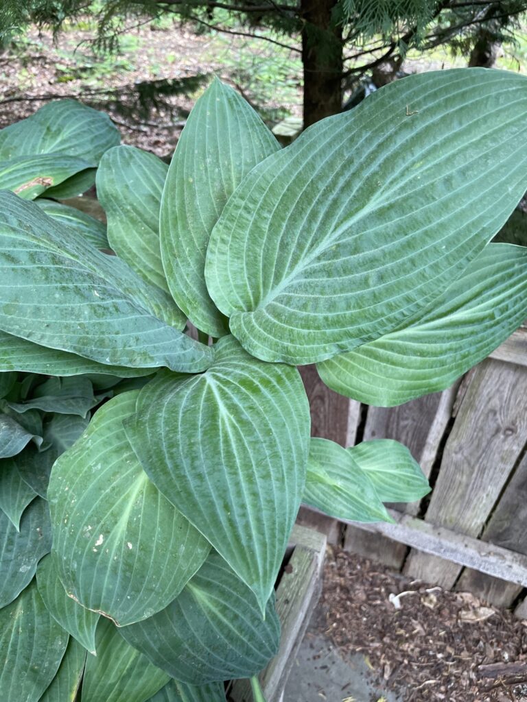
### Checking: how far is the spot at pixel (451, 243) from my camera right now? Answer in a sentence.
Relative to the camera, the spot at pixel (451, 243) sits at a depth of 74.6 centimetres.

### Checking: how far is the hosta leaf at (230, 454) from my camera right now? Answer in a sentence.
Relative to the camera, the hosta leaf at (230, 454) sits at a depth of 73.5 centimetres.

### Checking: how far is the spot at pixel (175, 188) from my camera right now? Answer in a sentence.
Relative to the camera, the spot at pixel (175, 188) sits at a depth of 87.4 centimetres.

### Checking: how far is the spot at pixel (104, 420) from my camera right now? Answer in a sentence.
Relative to the camera, the spot at pixel (104, 420) sits at a depth of 83.0 centimetres.

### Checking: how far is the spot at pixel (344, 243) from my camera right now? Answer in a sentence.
Relative to the camera, the spot at pixel (344, 243) sits at a depth of 79.4 centimetres.

